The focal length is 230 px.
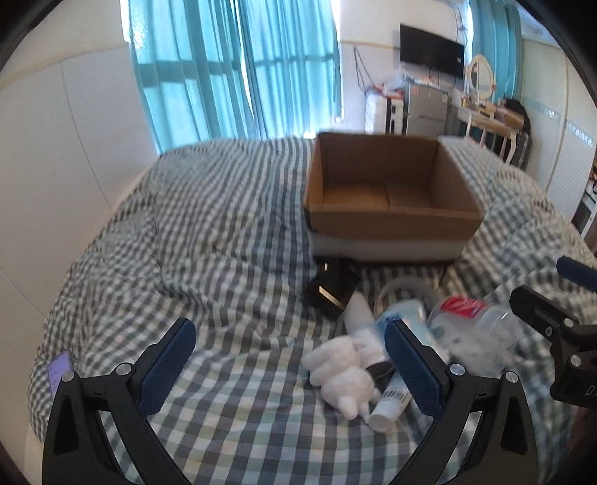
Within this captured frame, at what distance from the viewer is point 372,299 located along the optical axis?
0.881 ft

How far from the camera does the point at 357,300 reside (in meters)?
0.246

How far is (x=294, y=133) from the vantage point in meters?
2.215

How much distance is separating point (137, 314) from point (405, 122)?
210.3 centimetres

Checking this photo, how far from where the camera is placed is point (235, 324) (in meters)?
0.218

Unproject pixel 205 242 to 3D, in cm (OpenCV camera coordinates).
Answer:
(-13.0, -2.0, 33.8)

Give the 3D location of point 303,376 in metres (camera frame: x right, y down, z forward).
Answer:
(0.011, 0.102, 0.175)

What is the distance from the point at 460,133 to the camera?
1568 mm

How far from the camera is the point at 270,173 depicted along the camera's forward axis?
0.461m

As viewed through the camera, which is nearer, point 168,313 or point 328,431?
point 328,431

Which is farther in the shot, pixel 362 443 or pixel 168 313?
pixel 168 313

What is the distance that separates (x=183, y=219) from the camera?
1.244 ft

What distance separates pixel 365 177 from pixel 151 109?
0.981 meters

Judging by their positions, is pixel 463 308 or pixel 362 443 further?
pixel 463 308

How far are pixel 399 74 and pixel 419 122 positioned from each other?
0.569m

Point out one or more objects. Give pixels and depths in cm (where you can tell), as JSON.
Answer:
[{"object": "black pouch", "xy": [332, 289], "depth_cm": 24.5}, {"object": "blue tissue pack", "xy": [407, 313], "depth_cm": 22.7}, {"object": "clear plastic jar", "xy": [474, 331]}, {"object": "empty cardboard box", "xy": [392, 220], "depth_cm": 21.9}, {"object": "phone", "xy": [60, 366]}, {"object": "padded white headboard", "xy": [55, 149]}]

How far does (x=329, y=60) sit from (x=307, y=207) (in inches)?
91.29

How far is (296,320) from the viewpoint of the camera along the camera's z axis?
243 mm
